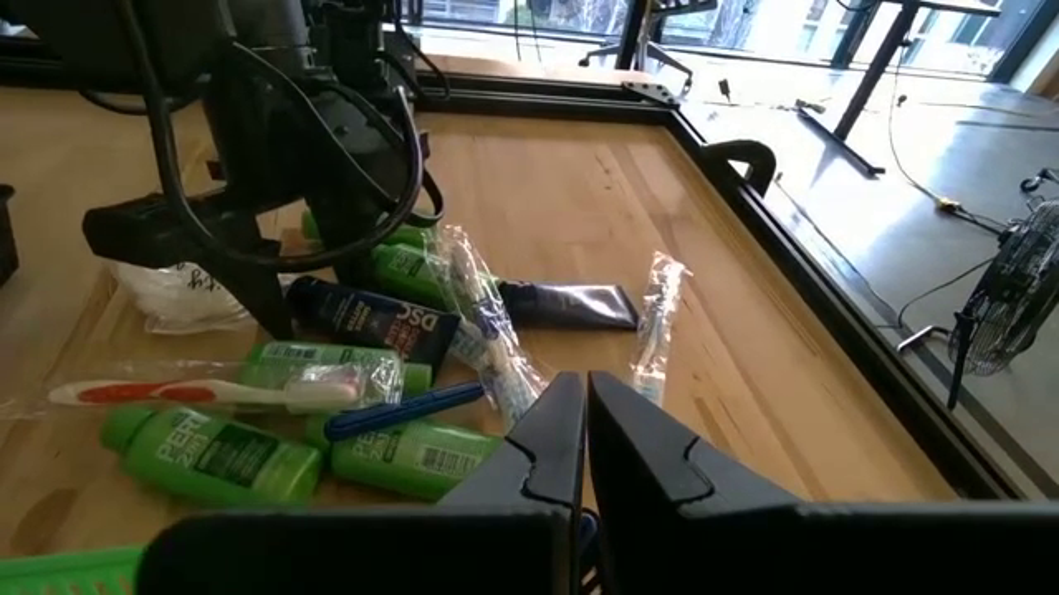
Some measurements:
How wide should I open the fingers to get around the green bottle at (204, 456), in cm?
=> That'd be about 3.6 cm.
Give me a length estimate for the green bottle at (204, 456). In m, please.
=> About 0.106 m.
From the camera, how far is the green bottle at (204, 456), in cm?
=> About 23.7 cm.
